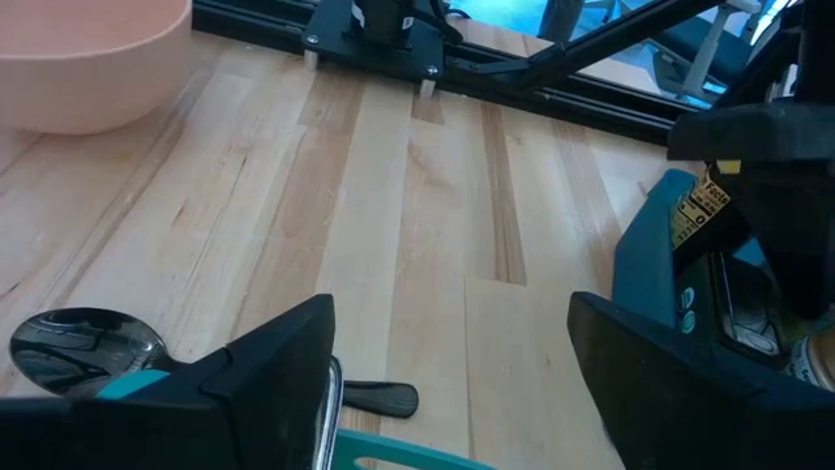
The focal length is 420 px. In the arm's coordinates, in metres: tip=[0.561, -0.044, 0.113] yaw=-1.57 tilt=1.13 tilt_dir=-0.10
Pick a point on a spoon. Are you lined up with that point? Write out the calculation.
Spoon: at (85, 346)
Where the gripper would land, going straight down: (386, 455)
Gap right in the picture ≈ -0.130 m
Gap up in the picture ≈ 0.025 m
Picture right, in the arm's axes = (cos(yaw), sin(yaw)) = (cos(-1.57), sin(-1.57)) = (0.001, -1.000)
Picture up, in the arm's axes = (-sin(yaw), cos(yaw)) = (1.000, 0.001)
Move = gap right × picture right + gap up × picture up = -0.130 × (0.001, -1.000) + 0.025 × (1.000, 0.001) = (0.025, 0.130) m
Goal = tip + move = (0.561, -0.044) + (0.025, 0.130) = (0.586, 0.086) m
Length of the move = √(0.025² + 0.130²) = 0.132 m
Lined up (within 0.02 m)? 0.132 ≥ 0.02, so no
